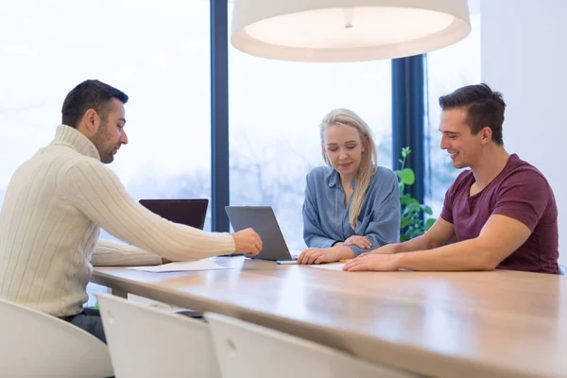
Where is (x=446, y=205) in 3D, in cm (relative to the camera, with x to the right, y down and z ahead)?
(65, 7, 262)

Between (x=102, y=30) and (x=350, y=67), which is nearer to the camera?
(x=102, y=30)

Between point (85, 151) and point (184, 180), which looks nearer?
point (85, 151)

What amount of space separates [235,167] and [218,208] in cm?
33

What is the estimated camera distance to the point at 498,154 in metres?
2.37

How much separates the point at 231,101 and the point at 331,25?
2499 millimetres

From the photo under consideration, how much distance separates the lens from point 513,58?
4402 millimetres

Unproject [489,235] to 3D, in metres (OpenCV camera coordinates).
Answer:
(0.65, 0.15, 2.04)

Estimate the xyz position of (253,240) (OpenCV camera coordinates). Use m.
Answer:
(-0.10, 0.18, 2.22)

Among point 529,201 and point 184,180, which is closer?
point 529,201

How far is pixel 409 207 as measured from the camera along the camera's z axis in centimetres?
519

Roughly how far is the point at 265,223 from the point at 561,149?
240 cm

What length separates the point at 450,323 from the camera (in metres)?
1.16

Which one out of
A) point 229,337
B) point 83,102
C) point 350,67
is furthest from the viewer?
point 350,67

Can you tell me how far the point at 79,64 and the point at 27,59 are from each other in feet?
0.99

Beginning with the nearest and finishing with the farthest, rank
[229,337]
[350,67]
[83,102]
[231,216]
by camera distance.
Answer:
[229,337], [83,102], [231,216], [350,67]

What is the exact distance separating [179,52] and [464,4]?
9.33 ft

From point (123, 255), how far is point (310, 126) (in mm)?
2802

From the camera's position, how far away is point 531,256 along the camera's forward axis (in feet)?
7.48

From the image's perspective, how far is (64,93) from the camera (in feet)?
13.0

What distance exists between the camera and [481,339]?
40.1 inches

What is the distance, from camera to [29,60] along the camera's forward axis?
3.86 metres

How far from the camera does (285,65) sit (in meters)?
4.90
